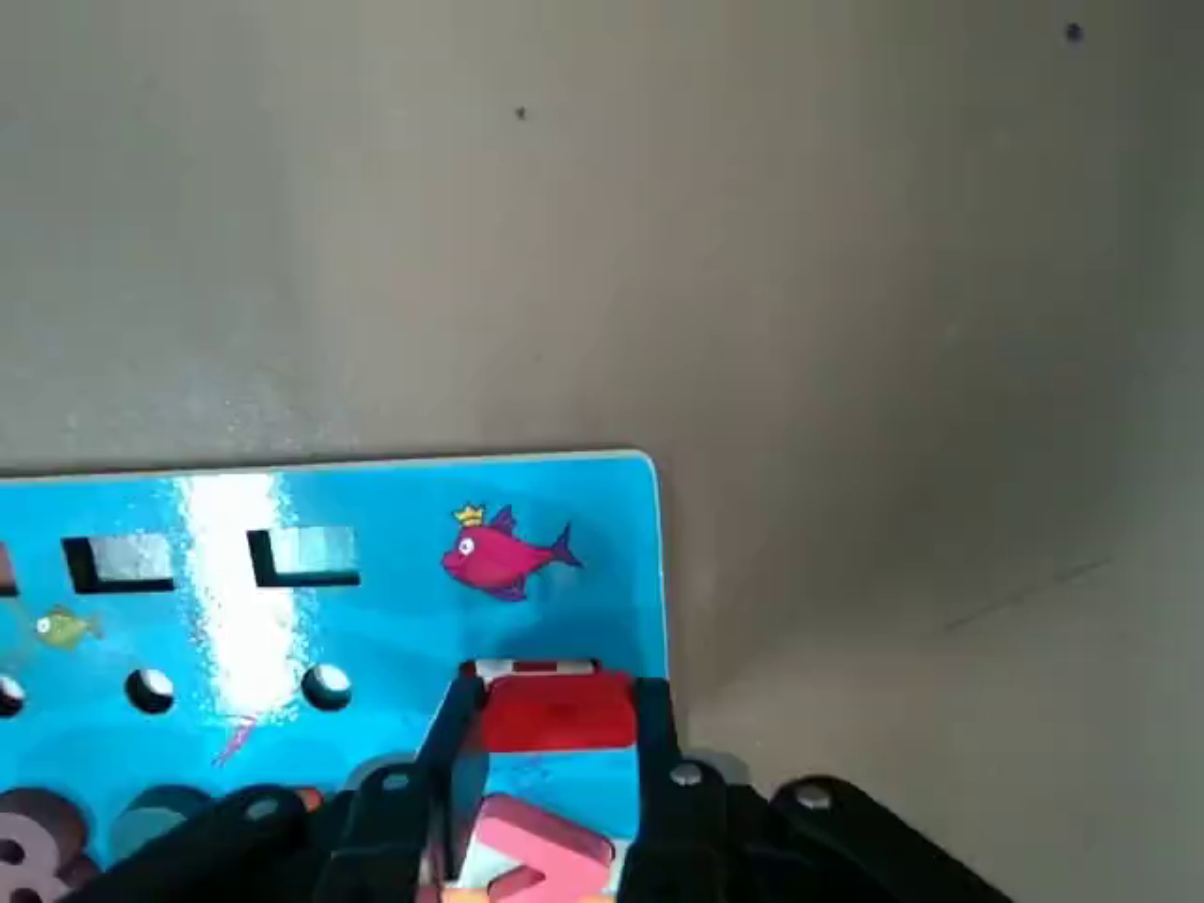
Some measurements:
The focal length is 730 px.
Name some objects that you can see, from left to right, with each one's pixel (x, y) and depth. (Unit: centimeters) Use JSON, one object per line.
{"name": "blue puzzle board", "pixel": [217, 683], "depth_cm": 17.3}
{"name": "pink number piece", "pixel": [563, 860], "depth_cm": 17.0}

